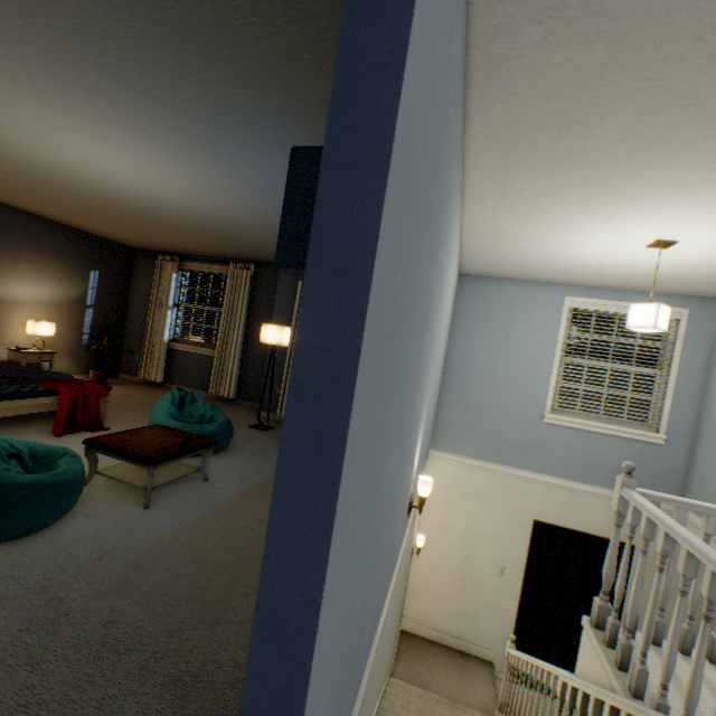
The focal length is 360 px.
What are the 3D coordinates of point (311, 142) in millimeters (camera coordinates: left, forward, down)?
(277, 2133, -1283)

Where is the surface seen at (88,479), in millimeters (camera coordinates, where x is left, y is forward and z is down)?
(2020, 2688, 911)

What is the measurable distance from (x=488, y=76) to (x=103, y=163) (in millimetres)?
3063

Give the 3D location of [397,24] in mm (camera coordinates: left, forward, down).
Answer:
(-63, 572, -533)

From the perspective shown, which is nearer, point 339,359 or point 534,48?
point 339,359

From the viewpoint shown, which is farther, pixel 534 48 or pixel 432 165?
pixel 534 48

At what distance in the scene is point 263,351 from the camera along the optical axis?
614 centimetres

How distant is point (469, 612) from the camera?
15.8 ft

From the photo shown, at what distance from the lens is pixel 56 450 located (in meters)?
2.43

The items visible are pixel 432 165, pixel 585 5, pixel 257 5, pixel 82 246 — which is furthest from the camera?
pixel 82 246

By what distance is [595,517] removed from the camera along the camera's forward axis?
174 inches

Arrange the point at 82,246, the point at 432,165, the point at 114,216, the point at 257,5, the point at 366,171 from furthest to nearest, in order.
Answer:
the point at 82,246 > the point at 114,216 > the point at 257,5 > the point at 432,165 > the point at 366,171

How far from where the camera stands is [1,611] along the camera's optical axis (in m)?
1.53

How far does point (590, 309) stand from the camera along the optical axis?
175 inches

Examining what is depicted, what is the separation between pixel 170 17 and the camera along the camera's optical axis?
1.39m

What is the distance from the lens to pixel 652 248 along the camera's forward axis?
2941 millimetres

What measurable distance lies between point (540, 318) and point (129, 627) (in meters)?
4.81

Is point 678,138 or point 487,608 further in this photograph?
point 487,608

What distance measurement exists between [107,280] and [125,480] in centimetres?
525

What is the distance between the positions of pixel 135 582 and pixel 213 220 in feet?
11.9

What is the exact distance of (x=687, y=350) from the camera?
417 cm

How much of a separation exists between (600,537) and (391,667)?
2.92 m

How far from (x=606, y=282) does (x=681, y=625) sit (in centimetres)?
340
